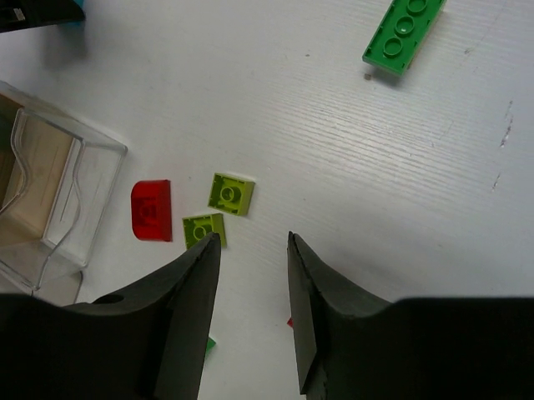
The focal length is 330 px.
1. Would denying that the green brick at (409,20) is to the left of the binned red lego at (151,195) be a mistake?
A. yes B. no
B
2. The arm nudges the binned red lego at (151,195) directly toward the green brick at (409,20). In which image direction does the binned red lego at (151,195) move, left or right?
A. left B. right
B
3. Printing this photo line by line beginning at the top, would the binned red lego at (151,195) start printing earlier than the green brick at (409,20)?
A. no B. yes
A
